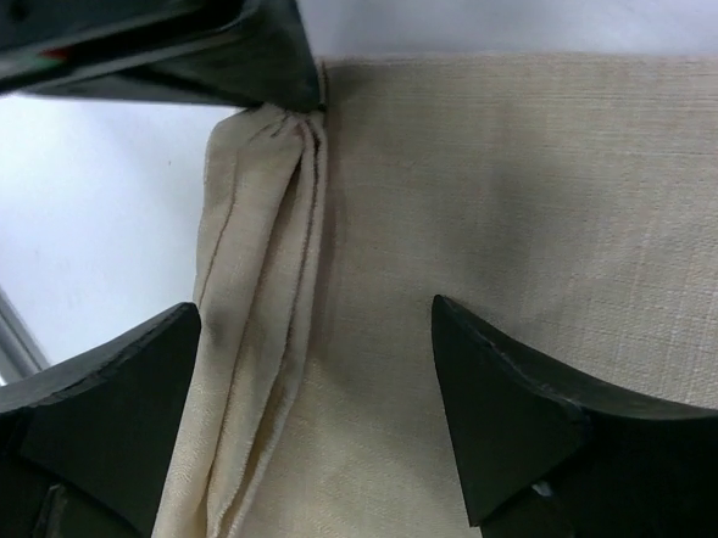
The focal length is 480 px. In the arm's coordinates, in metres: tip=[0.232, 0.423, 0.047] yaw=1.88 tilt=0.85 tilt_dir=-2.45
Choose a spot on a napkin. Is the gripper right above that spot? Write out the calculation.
Napkin: pixel (523, 173)
Going straight down, the gripper lands at: (333, 301)
Error right in the image ≈ 0.059 m
Error up in the image ≈ 0.041 m
Image right, in the arm's axes = (cos(yaw), sin(yaw)) = (cos(1.88), sin(1.88)) = (-0.304, 0.953)
Image up, in the arm's axes = (-sin(yaw), cos(yaw)) = (-0.953, -0.304)
Move = error right × image right + error up × image up = 0.059 × (-0.304, 0.953) + 0.041 × (-0.953, -0.304) = (-0.057, 0.044) m
New position = tip + move = (0.232, 0.423) + (-0.057, 0.044) = (0.175, 0.467) m
Length of the move = √((-0.057)² + 0.044²) = 0.072 m
Lined up (within 0.02 m)? 0.072 ≥ 0.02, so no
